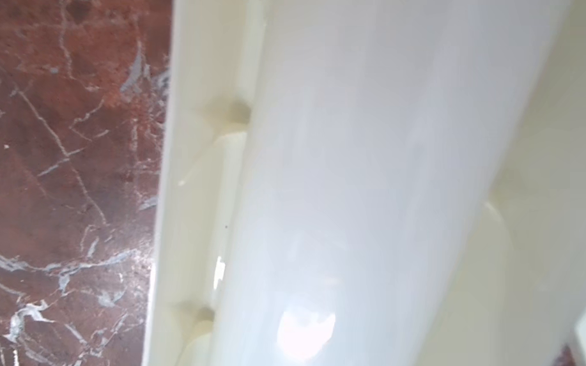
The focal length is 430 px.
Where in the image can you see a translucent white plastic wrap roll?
[374, 179]

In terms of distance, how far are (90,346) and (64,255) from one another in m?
0.050

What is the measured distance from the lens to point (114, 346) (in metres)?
0.204

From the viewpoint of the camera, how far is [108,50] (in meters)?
0.150

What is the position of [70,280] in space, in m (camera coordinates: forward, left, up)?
(0.193, 0.108, -0.044)

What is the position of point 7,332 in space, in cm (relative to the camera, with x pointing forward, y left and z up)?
(21.4, 15.7, -7.7)

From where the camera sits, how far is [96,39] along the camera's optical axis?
149 millimetres

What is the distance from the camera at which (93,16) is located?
0.146m

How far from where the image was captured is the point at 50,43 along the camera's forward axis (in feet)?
0.495

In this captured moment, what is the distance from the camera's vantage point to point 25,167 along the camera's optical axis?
0.173 m

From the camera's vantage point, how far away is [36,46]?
0.499 feet

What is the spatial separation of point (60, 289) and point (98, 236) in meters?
0.041

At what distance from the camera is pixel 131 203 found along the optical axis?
17.3cm
